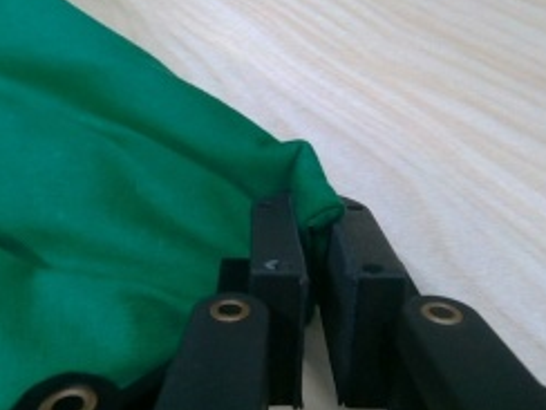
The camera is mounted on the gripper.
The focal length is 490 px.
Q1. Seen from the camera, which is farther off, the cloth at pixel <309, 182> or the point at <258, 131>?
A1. The point at <258, 131> is further.

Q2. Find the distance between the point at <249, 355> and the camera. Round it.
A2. Depth: 6cm.

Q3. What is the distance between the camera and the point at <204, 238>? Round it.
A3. It's roughly 10cm from the lens.

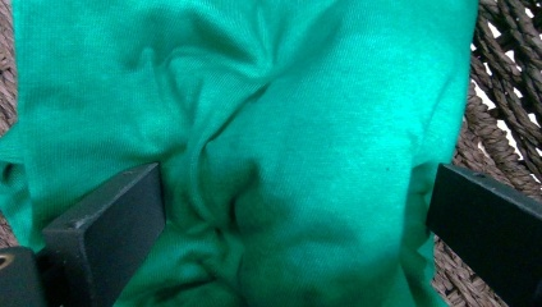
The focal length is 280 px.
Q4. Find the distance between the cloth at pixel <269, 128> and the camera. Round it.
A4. Depth: 7cm.

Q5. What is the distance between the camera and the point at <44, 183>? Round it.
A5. It's roughly 7cm from the lens.

